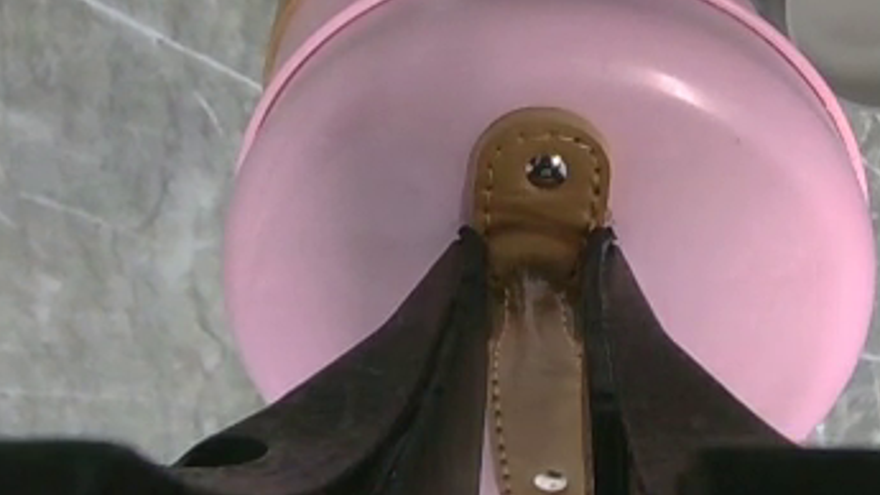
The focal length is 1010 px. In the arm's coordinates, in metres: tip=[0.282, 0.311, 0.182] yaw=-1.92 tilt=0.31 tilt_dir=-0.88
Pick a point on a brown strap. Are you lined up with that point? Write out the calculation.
Brown strap: at (542, 177)
Going straight down, the gripper lands at: (533, 256)
Error right in the image ≈ 0.002 m
Error up in the image ≈ 0.013 m
Image right, in the arm's axes = (cos(yaw), sin(yaw)) = (cos(-1.92), sin(-1.92)) = (-0.342, -0.940)
Image up, in the arm's axes = (-sin(yaw), cos(yaw)) = (0.940, -0.342)
Move = error right * image right + error up * image up = 0.002 * (-0.342, -0.940) + 0.013 * (0.940, -0.342) = (0.012, -0.006) m
Goal = tip + move = (0.282, 0.311) + (0.012, -0.006) = (0.294, 0.305) m
Length of the move = sqrt(0.012^2 + (-0.006)^2) = 0.013 m
Lined up (within 0.02 m)? 0.013 < 0.02, so yes
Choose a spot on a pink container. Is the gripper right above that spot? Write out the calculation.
Pink container: at (373, 269)
Going straight down, the gripper lands at: (533, 256)
Error right in the image ≈ -0.024 m
Error up in the image ≈ -0.005 m
Image right, in the arm's axes = (cos(yaw), sin(yaw)) = (cos(-1.92), sin(-1.92)) = (-0.342, -0.940)
Image up, in the arm's axes = (-sin(yaw), cos(yaw)) = (0.940, -0.342)
Move = error right * image right + error up * image up = -0.024 * (-0.342, -0.940) + (-0.005) * (0.940, -0.342) = (0.004, 0.024) m
Goal = tip + move = (0.282, 0.311) + (0.004, 0.024) = (0.286, 0.335) m
Length of the move = sqrt(0.004^2 + 0.024^2) = 0.024 m
Lined up (within 0.02 m)? 0.024 >= 0.02, so no
